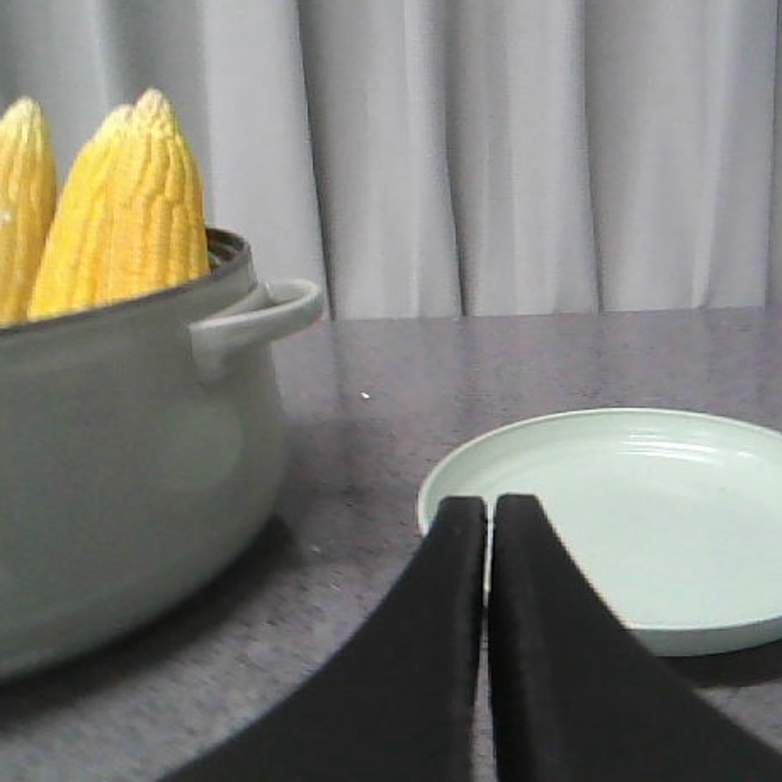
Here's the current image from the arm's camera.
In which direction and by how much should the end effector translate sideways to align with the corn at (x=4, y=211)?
Left: 24.0 centimeters
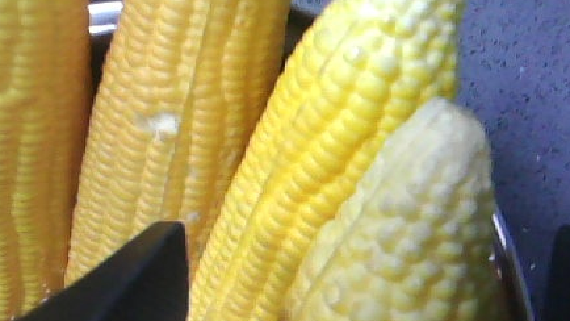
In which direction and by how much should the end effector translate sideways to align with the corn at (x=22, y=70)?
Left: 8.8 centimeters
